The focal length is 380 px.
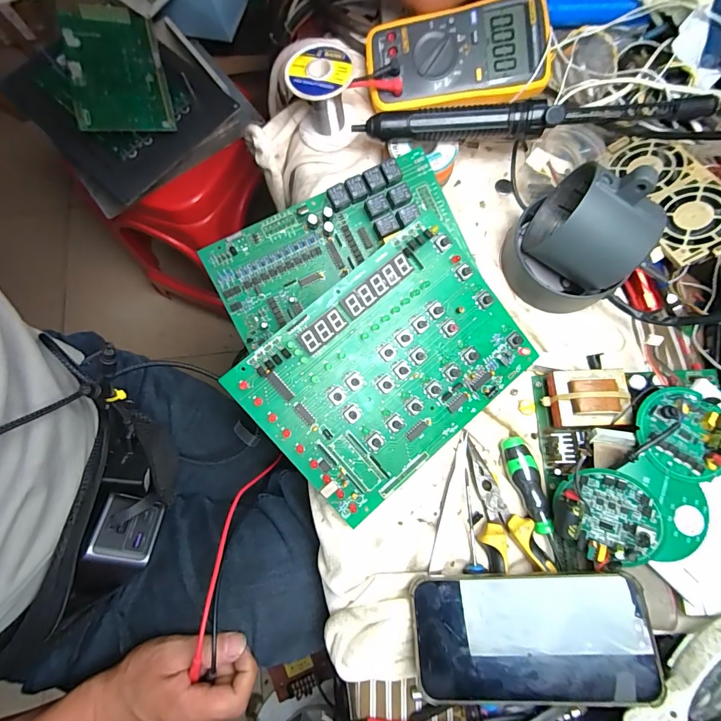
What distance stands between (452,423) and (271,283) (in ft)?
0.666

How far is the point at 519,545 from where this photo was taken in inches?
12.11

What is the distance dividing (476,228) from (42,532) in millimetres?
454

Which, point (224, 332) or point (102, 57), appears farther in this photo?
point (224, 332)

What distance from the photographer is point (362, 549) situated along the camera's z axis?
1.035 feet

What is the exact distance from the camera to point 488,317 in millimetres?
326

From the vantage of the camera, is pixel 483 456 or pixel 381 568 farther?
pixel 483 456

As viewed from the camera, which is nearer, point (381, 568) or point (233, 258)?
point (381, 568)

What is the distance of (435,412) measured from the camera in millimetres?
319

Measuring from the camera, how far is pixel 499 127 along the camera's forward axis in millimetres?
349

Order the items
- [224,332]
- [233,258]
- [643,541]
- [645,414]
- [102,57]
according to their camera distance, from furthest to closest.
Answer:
1. [224,332]
2. [102,57]
3. [233,258]
4. [645,414]
5. [643,541]

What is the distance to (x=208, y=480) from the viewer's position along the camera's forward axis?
0.457 meters

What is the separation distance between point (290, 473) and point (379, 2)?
0.570 metres

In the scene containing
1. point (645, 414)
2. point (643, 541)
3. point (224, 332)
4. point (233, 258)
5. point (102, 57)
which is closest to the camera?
point (643, 541)

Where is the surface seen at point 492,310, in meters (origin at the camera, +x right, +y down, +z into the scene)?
(0.112, -0.043, 0.325)

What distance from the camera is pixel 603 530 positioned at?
0.288m

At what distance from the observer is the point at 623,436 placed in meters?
0.301

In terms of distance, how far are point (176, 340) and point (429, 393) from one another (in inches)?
36.60

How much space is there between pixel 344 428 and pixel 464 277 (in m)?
0.159

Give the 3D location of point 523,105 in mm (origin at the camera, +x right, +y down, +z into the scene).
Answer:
(146, -229, 342)

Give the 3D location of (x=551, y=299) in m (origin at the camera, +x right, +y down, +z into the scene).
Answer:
(0.186, -0.059, 0.370)

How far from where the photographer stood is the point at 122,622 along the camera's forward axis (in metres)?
0.351

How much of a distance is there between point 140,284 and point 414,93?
964 mm
